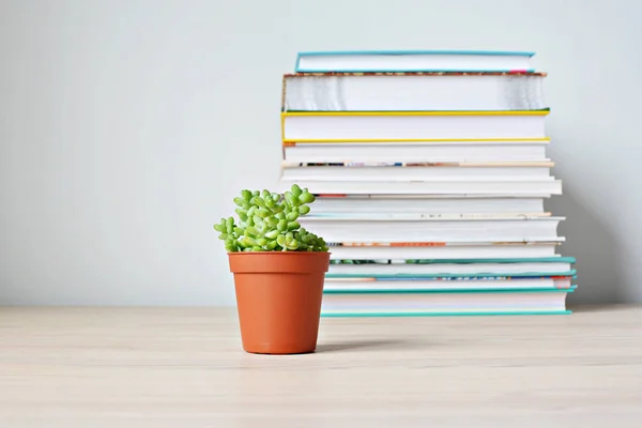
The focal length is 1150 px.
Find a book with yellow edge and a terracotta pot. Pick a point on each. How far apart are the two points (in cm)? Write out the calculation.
Book with yellow edge: at (412, 126), depth ≈ 107.2 cm
Terracotta pot: at (279, 300), depth ≈ 83.4 cm
Difference in the image plane ≈ 18.4 cm
Depth difference = 107.2 - 83.4 = 23.8 cm
Straight-line distance = sqrt(difference in the image plane^2 + depth difference^2) = sqrt(18.4^2 + 23.8^2) = 30.1 cm
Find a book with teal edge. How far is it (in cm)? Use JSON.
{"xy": [456, 275], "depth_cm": 105.8}
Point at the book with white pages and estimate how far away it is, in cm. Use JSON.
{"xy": [429, 187], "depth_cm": 106.9}
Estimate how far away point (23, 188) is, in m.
1.246
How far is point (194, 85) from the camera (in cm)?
125.2
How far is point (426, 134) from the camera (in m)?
1.073
